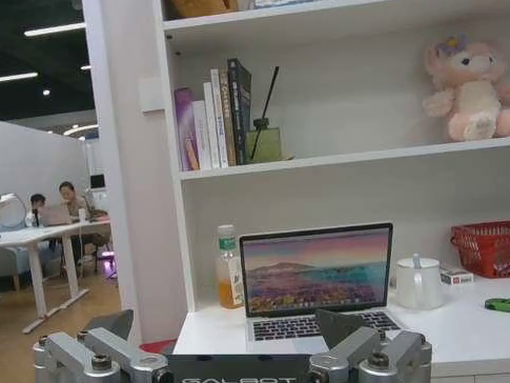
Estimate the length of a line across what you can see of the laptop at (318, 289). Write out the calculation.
True size ≈ 29.6 cm
Edges: (245, 296), (387, 284)
Size in pixels = √((387 − 245)² + (296 − 284)²) = 143 px
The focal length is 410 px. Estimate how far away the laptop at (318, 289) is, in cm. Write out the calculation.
Distance from the camera = focal length × true size ÷ size in pixels = 410 × 29.6 ÷ 143 = 84.9 cm
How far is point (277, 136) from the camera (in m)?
1.065
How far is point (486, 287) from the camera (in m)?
0.978
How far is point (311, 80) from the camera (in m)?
1.158
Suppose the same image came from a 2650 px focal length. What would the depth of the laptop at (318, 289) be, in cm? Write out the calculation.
Distance from the camera = focal length × true size ÷ size in pixels = 2650 × 29.6 ÷ 143 = 548.5 cm
